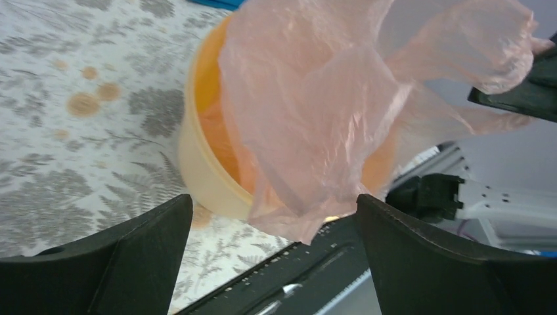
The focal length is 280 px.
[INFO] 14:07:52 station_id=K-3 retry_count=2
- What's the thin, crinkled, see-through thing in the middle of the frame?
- It's a plastic bag.
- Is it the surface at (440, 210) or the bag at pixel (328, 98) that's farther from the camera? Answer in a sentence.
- Between the surface at (440, 210) and the bag at pixel (328, 98), the greater distance from the camera belongs to the surface at (440, 210).
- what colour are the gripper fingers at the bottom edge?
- Black
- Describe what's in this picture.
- A wrist camera view of two black gripper fingers near a crumpled translucent plastic bag over a yellowish round container, with a speckled stained surface on the left and dark equipment on the right.
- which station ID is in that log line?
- The station ID is K-3.
